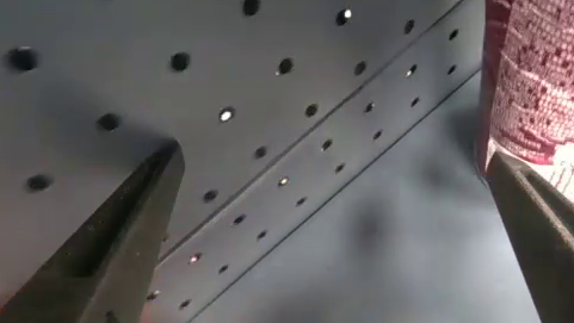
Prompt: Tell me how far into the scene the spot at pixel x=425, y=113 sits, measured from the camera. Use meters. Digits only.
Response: 0.196

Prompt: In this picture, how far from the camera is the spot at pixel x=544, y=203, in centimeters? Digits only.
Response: 9.5

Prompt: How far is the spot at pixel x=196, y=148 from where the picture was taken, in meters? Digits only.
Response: 0.125

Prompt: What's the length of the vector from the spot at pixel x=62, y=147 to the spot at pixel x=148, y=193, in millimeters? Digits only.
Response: 24

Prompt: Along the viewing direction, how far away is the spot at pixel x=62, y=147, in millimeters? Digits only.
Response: 100

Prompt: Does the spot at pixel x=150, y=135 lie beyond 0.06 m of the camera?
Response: yes

